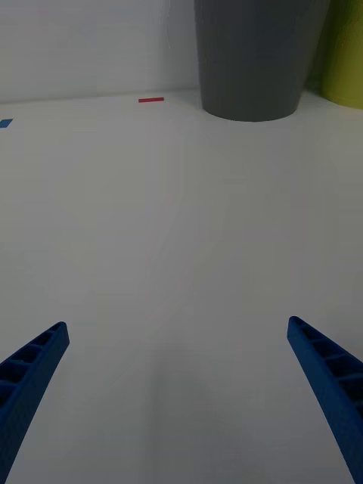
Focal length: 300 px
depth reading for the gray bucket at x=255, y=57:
37.9 cm
